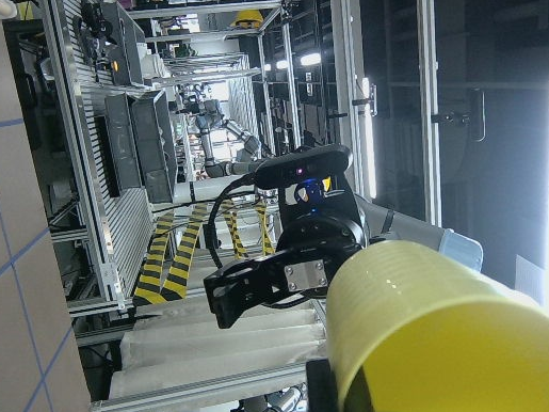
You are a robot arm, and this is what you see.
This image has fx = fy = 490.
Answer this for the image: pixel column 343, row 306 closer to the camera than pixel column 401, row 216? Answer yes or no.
yes
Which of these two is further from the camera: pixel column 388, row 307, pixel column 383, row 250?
pixel column 383, row 250
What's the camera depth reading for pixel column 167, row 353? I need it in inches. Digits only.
102.9
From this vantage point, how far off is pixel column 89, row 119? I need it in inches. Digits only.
68.1
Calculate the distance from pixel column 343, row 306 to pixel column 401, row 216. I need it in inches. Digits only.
14.9
